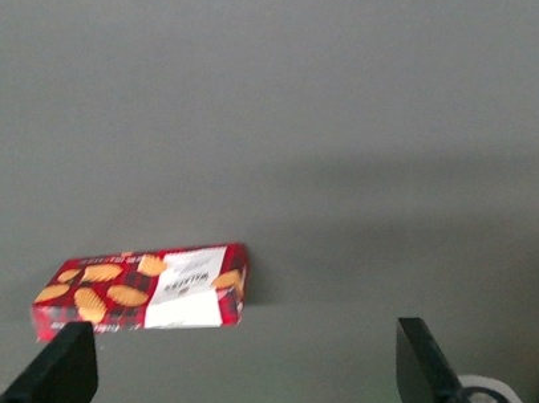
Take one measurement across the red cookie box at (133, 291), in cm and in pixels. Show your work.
Physical size ~ 21.8 cm
Opposite edges: (34, 300), (245, 282)
Size in the image = sqrt((245 - 34)**2 + (300 - 282)**2) = 212 px
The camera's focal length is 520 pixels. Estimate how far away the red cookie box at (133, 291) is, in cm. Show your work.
Depth = focal length * physical size / size in the image = 520 * 21.8 / 212 = 53.5 cm
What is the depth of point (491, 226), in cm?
59.1
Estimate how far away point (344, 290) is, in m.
0.617
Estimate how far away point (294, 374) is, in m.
0.650
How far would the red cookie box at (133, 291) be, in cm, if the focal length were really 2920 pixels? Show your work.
Depth = focal length * physical size / size in the image = 2920 * 21.8 / 212 = 300.3 cm
